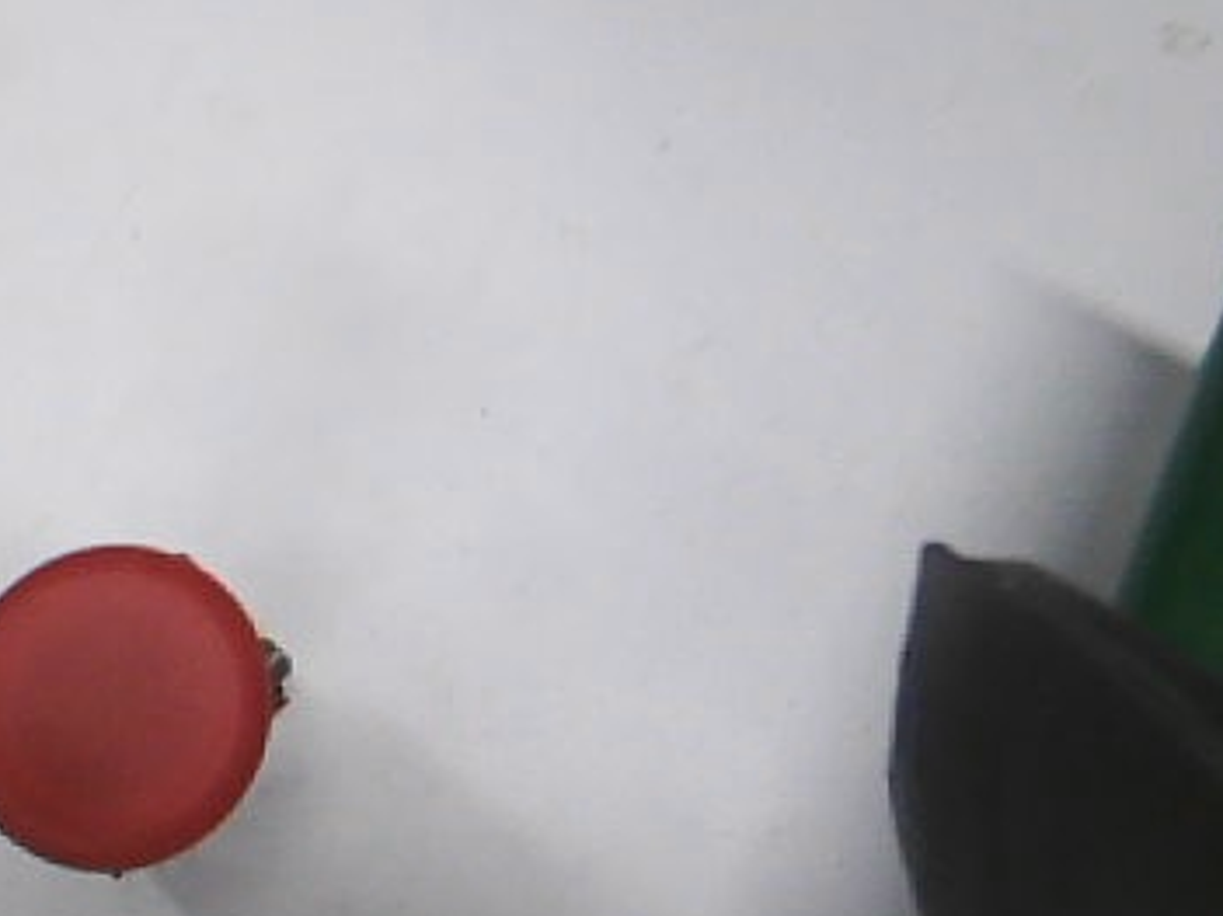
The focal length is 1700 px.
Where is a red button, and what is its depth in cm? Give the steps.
Location: (109, 698)
Edges: (1, 597), (221, 816)
Span in pixels = sqrt((221 - 1)^2 + (816 - 597)^2) = 310 px
Real span ≈ 3.8 cm
Depth = focal length * real span / span in pixels = 1700 * 3.8 / 310 = 20.8 cm
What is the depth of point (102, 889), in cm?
27.1
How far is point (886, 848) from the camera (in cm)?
28.0
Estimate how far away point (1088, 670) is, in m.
0.093
